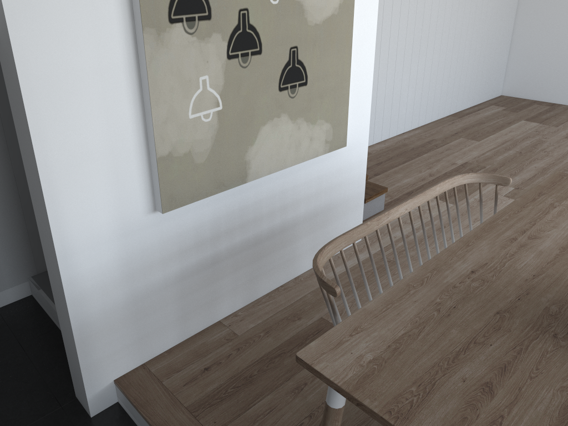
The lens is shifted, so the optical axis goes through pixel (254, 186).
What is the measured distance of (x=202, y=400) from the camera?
2.23 m

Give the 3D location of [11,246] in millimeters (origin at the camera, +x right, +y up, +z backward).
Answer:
(-1525, -370, -3060)

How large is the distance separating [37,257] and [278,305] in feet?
5.29

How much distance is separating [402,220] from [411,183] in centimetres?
76

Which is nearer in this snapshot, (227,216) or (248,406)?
(248,406)

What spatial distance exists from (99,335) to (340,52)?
189 centimetres

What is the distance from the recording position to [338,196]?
3172 millimetres

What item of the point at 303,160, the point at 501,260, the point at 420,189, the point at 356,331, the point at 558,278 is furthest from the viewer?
the point at 420,189

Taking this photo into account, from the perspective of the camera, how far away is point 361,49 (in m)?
2.90

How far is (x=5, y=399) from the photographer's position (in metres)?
2.44

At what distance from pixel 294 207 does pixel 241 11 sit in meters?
1.20

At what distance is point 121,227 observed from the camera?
7.01ft

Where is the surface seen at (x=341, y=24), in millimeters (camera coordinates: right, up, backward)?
(457, 872, -2629)

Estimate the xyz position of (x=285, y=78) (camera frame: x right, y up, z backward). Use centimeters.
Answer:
(15, 54, -246)

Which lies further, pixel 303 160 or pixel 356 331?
pixel 303 160

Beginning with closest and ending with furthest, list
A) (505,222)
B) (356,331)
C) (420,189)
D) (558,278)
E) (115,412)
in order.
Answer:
(356,331) < (558,278) < (505,222) < (115,412) < (420,189)

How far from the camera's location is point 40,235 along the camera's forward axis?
2074 mm

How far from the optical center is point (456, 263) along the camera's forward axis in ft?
6.08

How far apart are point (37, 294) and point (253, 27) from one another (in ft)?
7.03

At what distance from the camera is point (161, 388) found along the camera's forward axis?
90.5 inches

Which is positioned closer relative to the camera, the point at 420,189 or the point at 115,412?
the point at 115,412

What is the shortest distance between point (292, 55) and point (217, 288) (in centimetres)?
129

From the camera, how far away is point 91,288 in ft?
6.97
